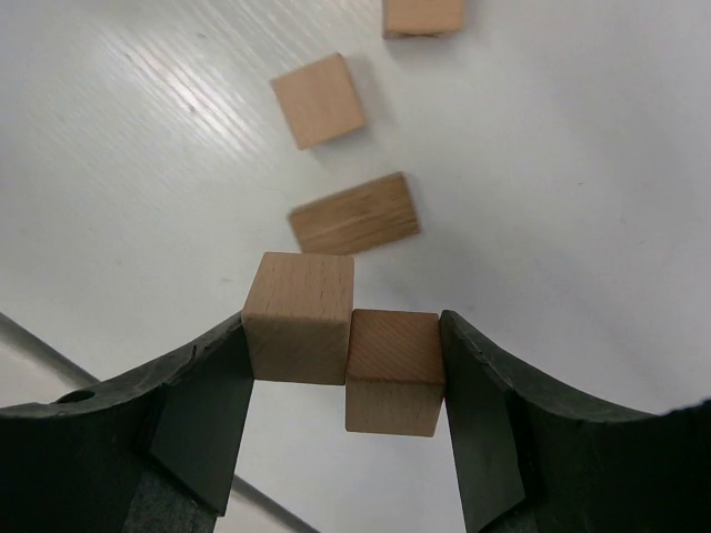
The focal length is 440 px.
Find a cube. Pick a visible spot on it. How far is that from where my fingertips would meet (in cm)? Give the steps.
Where the fingertips would meet: at (348, 318), depth ≈ 14.9 cm
Cube: at (396, 365), depth ≈ 12.8 cm
Ahead = object depth - fingertip depth = 12.8 - 14.9 = -2.1 cm
Right of the fingertips ≈ 1.5 cm
Down from the fingertips ≈ 1.1 cm
Total distance = sqrt(ahead^2 + right^2 + down^2) = sqrt((-2.1)^2 + 1.5^2 + 1.1^2) = 2.8 cm
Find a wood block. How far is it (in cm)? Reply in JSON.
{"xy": [297, 310], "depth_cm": 12.2}
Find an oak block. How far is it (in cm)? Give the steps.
Pixel: (369, 215)
Edge pixels: (297, 238), (411, 201)
Apparent span = sqrt((411 - 297)^2 + (238 - 201)^2) = 120 px
Actual span ≈ 5.8 cm
Depth = focal length * actual span / apparent span = 440 * 5.8 / 120 = 21.3 cm
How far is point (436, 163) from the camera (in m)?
0.215
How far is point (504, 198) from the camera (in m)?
0.221
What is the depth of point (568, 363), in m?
0.259
